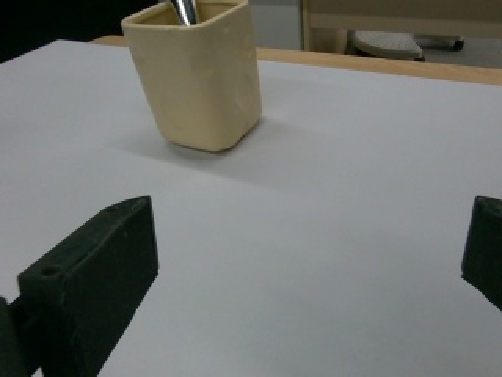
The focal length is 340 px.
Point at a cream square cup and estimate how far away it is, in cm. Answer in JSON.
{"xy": [195, 60], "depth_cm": 24.1}
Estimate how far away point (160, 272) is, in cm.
21.4
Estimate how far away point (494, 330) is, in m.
0.169
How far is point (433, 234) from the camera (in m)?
0.217
